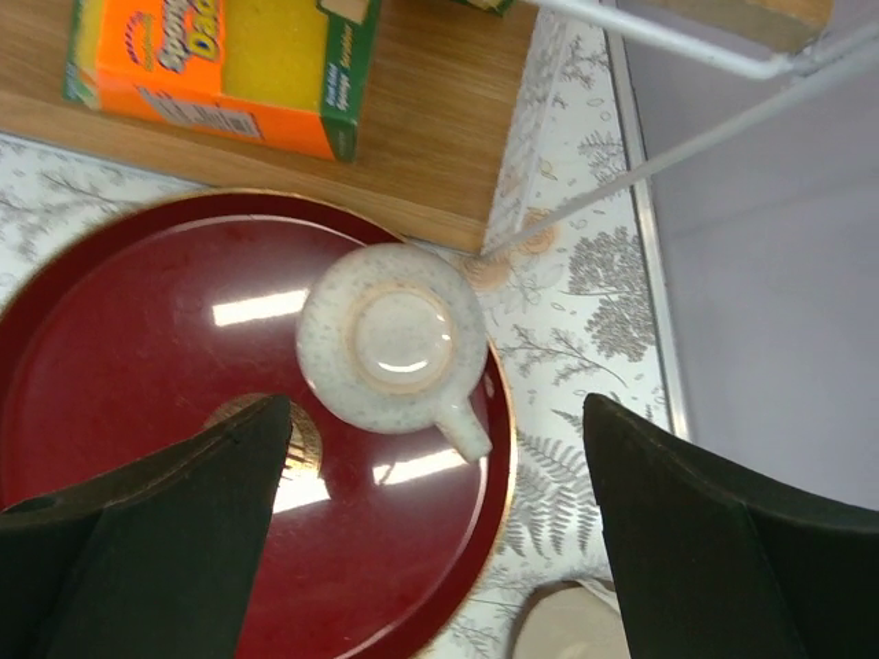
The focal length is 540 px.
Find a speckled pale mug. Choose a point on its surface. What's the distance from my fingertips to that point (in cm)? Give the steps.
Where the fingertips would meet: pixel (434, 405), depth ≈ 14.9 cm
Speckled pale mug: pixel (392, 342), depth ≈ 24.5 cm
Forward = object depth - fingertip depth = 24.5 - 14.9 = 9.6 cm
Right of the fingertips ≈ -2.0 cm
Down from the fingertips ≈ -1.6 cm
Total distance = √(forward² + right² + down²) = √(9.6² + (-2.0)² + (-1.6)²) = 9.9 cm
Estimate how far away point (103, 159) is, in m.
0.302
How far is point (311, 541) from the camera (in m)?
0.327
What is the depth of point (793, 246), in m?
0.296
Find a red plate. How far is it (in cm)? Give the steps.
Pixel: (160, 321)
Edges: (40, 273), (488, 554)
Size in pixels = √((488 - 40)² + (554 - 273)²) = 529 px
Real size ≈ 29.5 cm
Distance = focal length × real size / size in pixels = 540 × 29.5 / 529 = 30.1 cm
